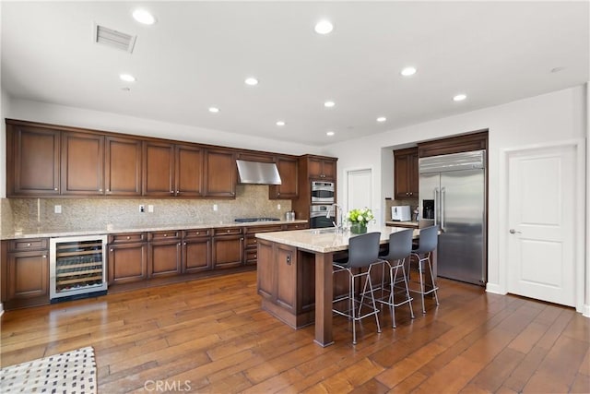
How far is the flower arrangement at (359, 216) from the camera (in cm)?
334.2
